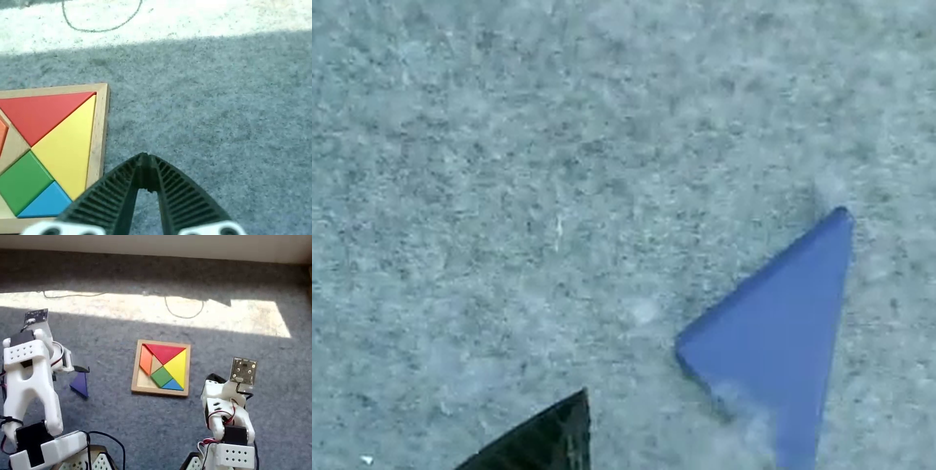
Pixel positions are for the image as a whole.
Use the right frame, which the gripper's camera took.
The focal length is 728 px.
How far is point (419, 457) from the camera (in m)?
0.180
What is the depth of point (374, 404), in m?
0.175
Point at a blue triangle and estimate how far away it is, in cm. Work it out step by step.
Pixel: (778, 337)
Opposite edges: (695, 320), (835, 345)
Apparent size = √((835 − 695)² + (345 − 320)²) = 142 px
Real size ≈ 3.2 cm
Distance from the camera = focal length × real size ÷ apparent size = 728 × 3.2 ÷ 142 = 16.4 cm
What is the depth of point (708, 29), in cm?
14.0
